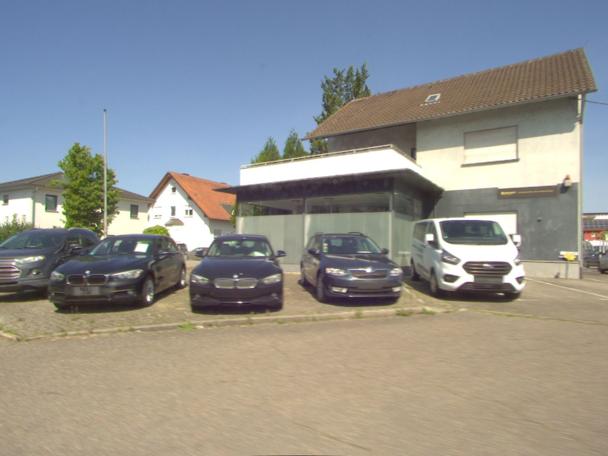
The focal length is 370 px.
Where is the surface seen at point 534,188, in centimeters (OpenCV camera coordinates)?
(884, -146, 1453)

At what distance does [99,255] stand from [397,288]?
622 centimetres

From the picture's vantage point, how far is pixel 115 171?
678 inches

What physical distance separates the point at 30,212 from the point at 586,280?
3443cm

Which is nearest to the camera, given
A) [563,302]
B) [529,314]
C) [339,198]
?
[529,314]

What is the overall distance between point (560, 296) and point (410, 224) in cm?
596

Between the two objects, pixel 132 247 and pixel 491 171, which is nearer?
pixel 132 247

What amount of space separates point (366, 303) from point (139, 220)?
33.3 metres

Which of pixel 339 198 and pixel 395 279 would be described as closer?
pixel 395 279

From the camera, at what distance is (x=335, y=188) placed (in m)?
14.6

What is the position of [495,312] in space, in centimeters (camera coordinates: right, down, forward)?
(386, 164, 760)

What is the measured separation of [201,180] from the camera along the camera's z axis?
166 ft

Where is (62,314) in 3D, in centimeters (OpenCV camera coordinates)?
(-444, 152, 673)

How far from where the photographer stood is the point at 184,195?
4583 centimetres

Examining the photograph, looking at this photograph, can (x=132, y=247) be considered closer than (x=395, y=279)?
No

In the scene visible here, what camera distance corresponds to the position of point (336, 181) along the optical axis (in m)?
14.1

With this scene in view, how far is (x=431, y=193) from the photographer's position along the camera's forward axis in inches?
654

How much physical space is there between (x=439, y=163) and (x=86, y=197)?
15.5 meters

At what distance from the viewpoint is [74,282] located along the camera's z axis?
6.61 meters

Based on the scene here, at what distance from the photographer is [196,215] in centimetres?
4466

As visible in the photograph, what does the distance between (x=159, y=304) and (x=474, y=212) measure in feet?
42.7

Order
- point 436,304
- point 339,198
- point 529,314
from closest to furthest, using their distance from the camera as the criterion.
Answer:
point 529,314 → point 436,304 → point 339,198

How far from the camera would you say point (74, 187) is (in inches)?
630
